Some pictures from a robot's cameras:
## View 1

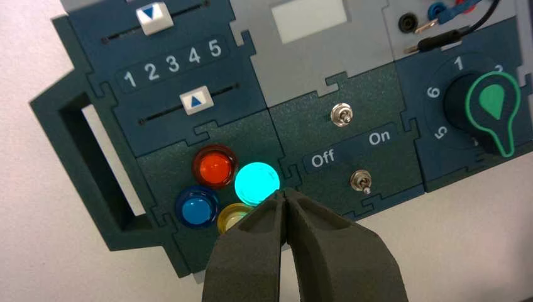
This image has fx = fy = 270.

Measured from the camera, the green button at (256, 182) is 197 millimeters away.
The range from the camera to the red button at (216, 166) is 188 millimeters.
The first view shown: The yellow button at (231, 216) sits 199 millimeters from the camera.
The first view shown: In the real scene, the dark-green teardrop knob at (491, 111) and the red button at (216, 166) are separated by 197 millimeters, point to point.
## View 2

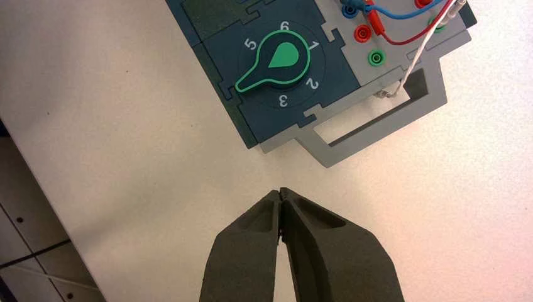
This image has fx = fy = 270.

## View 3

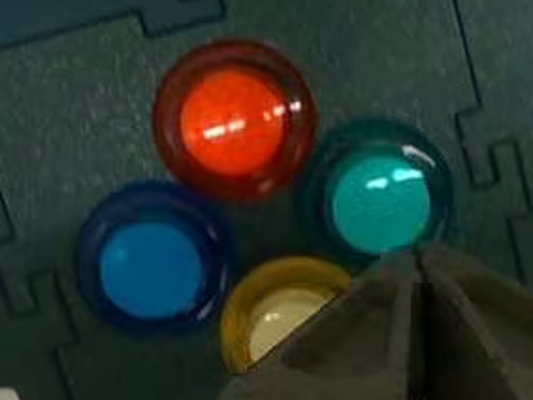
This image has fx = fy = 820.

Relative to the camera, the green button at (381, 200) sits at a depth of 162 millimeters.
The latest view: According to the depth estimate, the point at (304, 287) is 170 millimeters from the camera.
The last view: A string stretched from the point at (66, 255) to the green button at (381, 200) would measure 65 millimeters.
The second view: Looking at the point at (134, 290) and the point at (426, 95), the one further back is the point at (134, 290).
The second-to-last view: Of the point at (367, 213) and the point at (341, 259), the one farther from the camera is the point at (367, 213).
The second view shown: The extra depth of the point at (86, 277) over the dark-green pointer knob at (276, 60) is 196 millimeters.
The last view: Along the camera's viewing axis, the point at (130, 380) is 180 millimeters out.
